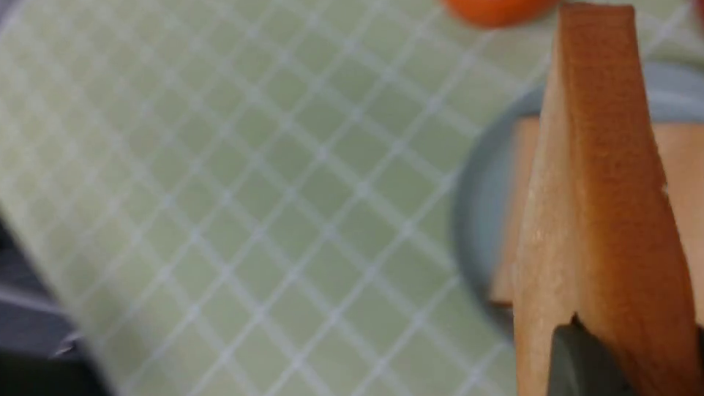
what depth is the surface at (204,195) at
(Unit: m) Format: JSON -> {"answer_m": 0.537}
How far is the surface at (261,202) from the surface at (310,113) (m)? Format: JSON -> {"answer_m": 0.078}
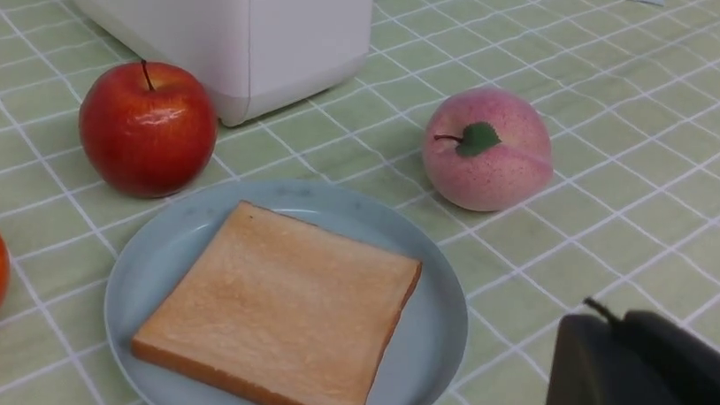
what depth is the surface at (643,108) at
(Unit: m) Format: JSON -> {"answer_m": 0.669}
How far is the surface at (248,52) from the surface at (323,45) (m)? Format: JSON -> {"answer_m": 0.063}
